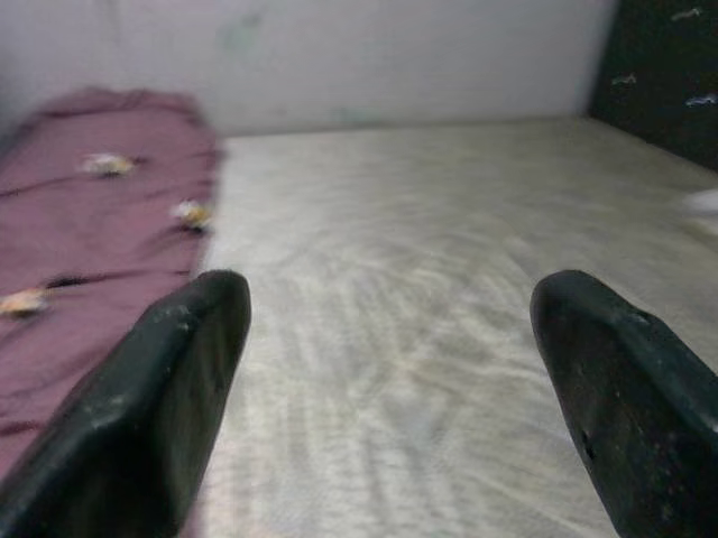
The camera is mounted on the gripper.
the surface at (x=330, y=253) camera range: 31.5 inches
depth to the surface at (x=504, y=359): 23.6 inches
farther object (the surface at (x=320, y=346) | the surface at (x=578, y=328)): the surface at (x=320, y=346)
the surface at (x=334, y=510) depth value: 17.2 inches
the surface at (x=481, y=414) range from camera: 20.8 inches
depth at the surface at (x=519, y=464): 18.8 inches
